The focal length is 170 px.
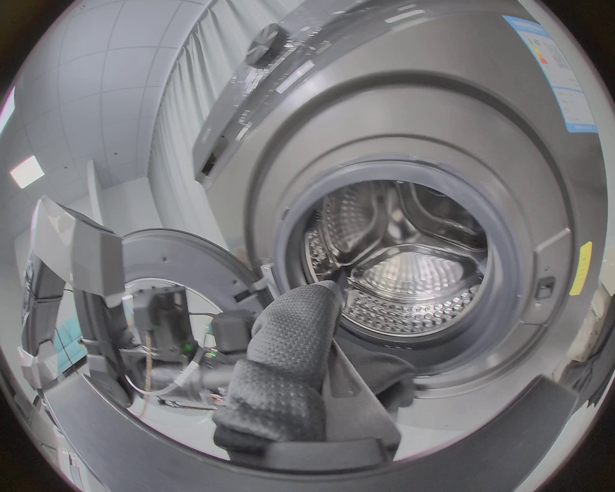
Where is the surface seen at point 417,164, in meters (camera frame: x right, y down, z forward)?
(0.090, -0.067, 0.113)

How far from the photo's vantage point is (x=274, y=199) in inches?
8.98

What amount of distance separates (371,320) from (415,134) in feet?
1.439

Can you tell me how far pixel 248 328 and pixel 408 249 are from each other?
0.456 metres

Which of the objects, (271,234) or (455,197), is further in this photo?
(271,234)

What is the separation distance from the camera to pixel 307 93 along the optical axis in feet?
0.423

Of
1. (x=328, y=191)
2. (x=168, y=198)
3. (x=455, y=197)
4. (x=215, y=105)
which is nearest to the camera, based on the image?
(x=455, y=197)

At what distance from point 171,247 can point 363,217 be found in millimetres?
471

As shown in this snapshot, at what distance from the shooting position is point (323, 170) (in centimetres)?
16.8

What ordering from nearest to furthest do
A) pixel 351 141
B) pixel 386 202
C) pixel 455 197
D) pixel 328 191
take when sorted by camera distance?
pixel 455 197 → pixel 351 141 → pixel 328 191 → pixel 386 202

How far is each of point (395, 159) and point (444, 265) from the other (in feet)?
1.401

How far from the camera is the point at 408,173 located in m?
0.120

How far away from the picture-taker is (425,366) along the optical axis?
7.14 inches

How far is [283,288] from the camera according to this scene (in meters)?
0.295

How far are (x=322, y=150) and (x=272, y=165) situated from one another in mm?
75

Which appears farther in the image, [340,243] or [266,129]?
[340,243]

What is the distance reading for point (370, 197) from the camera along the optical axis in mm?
437

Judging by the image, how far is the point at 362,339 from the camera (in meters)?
0.304

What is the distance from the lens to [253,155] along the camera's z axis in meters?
0.204

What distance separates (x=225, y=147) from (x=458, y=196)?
30.8cm

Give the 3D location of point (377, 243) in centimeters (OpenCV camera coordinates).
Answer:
(20.9, -0.6, 47.8)

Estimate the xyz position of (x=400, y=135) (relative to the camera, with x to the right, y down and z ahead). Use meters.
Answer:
(0.079, -0.093, 0.114)

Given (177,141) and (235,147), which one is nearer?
(235,147)
